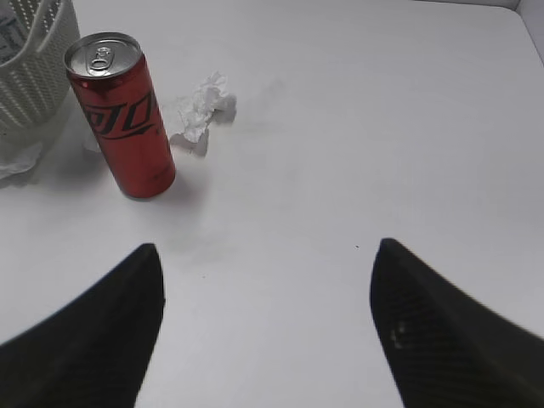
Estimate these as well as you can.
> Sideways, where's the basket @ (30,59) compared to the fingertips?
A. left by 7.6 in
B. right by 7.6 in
A.
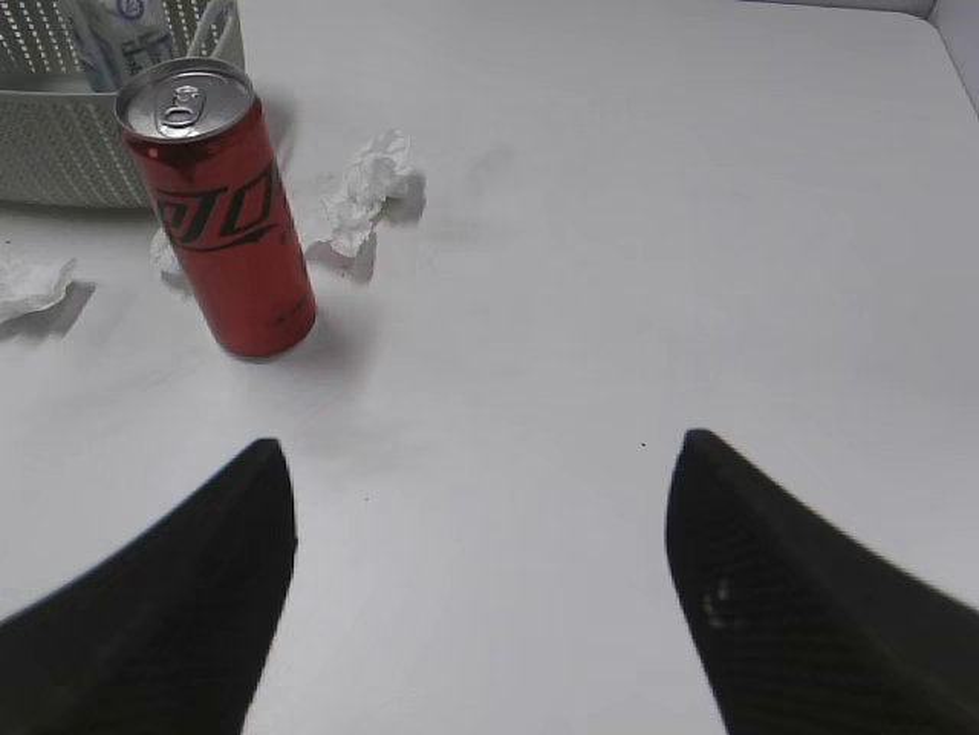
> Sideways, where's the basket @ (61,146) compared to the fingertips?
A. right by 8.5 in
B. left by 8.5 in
B.
